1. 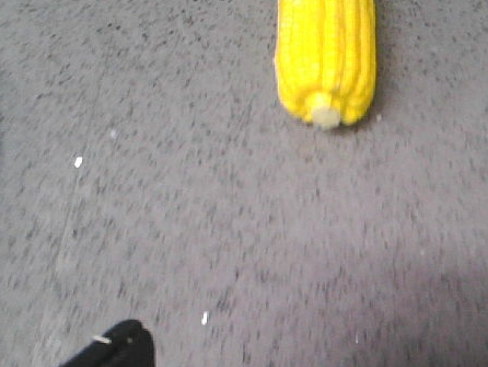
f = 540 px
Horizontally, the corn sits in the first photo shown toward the right.
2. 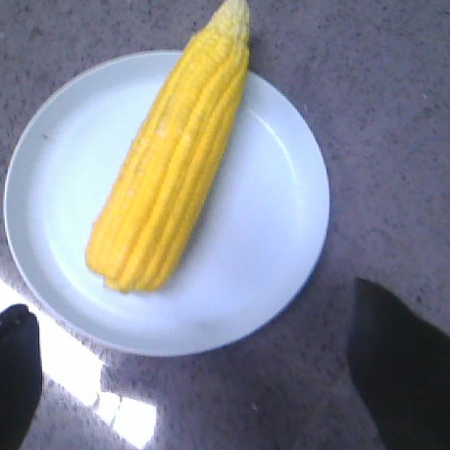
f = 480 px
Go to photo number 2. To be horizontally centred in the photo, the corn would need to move right.
